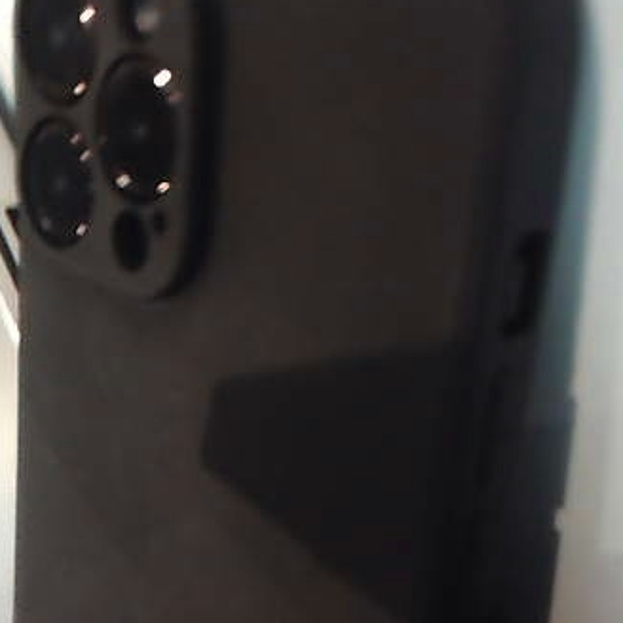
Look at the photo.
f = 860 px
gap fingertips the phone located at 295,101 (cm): 5.8
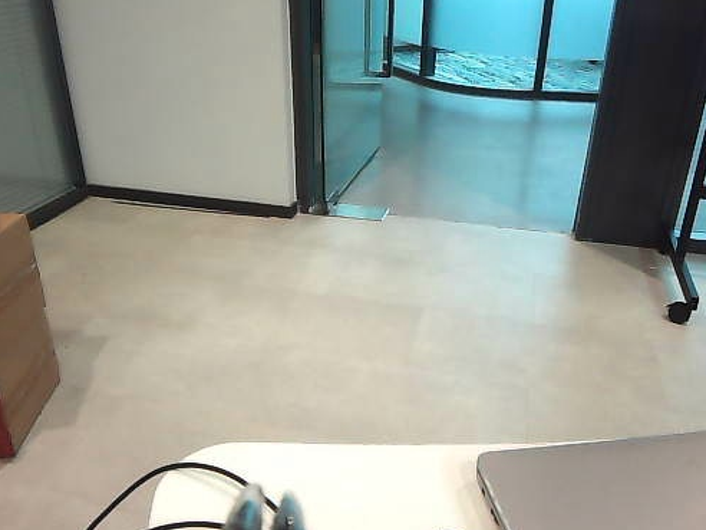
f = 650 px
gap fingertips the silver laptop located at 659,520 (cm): 35.4
